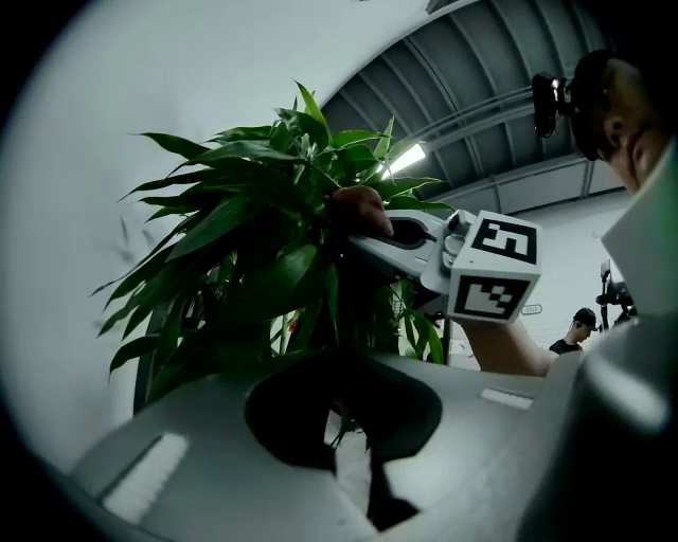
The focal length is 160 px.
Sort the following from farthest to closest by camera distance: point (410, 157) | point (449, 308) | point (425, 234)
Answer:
point (410, 157) → point (425, 234) → point (449, 308)

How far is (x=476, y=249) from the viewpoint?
0.311 feet

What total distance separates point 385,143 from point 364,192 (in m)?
0.275

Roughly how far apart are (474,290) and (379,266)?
0.305ft

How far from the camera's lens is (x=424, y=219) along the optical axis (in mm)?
173

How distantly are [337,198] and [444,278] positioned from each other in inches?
4.97

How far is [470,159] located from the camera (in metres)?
1.367

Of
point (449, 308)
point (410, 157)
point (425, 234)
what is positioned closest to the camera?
point (449, 308)

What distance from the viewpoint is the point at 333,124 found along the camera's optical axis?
1515 mm

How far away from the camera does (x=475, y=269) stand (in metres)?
0.086

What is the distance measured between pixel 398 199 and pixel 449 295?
9.44 inches

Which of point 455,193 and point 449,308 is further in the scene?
point 455,193

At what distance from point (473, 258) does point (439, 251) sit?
0.166 ft

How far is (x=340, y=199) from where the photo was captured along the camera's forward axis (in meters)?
0.154

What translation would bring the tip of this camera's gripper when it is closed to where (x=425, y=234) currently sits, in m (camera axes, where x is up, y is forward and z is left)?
(0.092, 0.052, -0.089)

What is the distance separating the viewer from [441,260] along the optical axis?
5.24 inches

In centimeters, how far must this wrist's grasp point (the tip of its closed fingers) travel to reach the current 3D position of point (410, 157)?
201.3

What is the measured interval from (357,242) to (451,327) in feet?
8.784

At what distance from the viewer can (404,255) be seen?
0.495 ft

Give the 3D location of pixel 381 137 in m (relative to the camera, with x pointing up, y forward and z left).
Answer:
(0.296, 0.292, -0.098)

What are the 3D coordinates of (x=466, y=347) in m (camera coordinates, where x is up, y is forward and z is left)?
(-1.109, 1.752, -1.801)

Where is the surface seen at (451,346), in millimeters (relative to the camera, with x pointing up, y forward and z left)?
(-1135, 1905, -1653)

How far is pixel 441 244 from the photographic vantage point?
145 millimetres

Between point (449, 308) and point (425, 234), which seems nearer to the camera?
point (449, 308)
